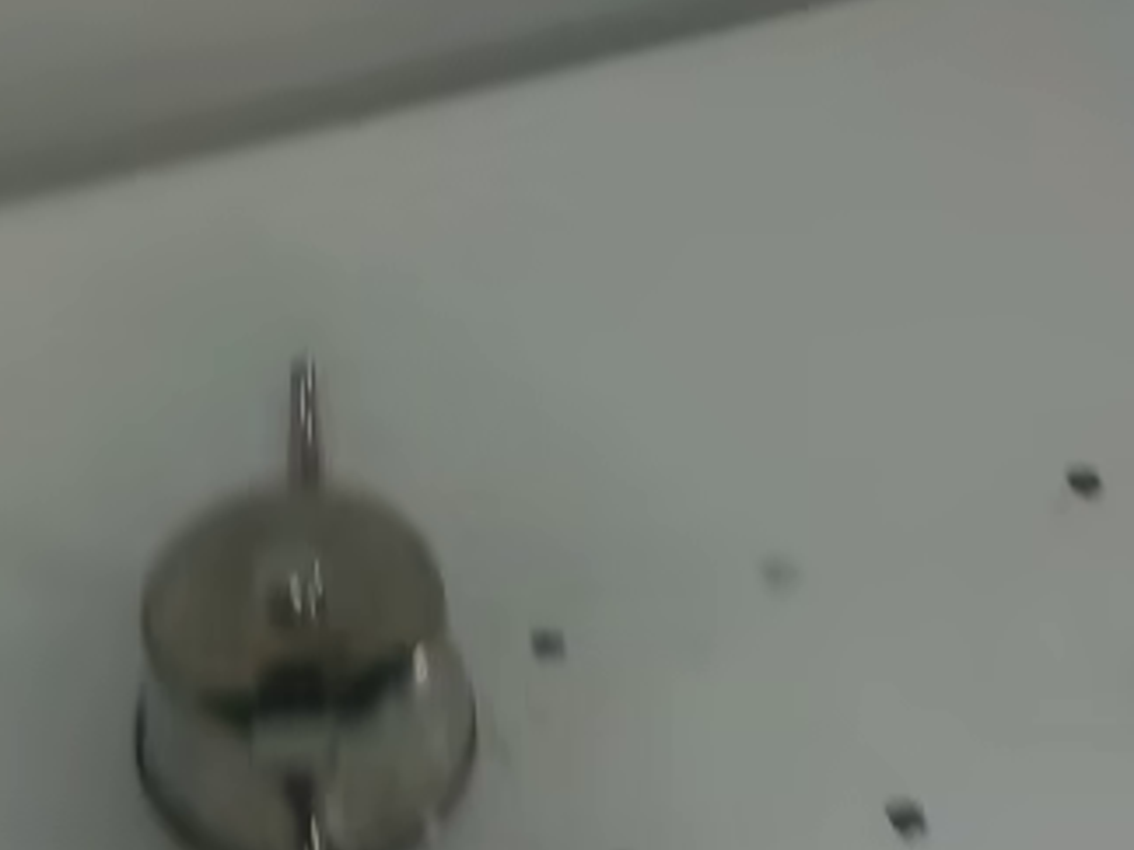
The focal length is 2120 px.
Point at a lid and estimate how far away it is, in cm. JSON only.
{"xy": [285, 582], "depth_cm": 50.4}
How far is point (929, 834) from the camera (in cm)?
56.9
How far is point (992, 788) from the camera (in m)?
0.57
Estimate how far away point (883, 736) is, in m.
0.58
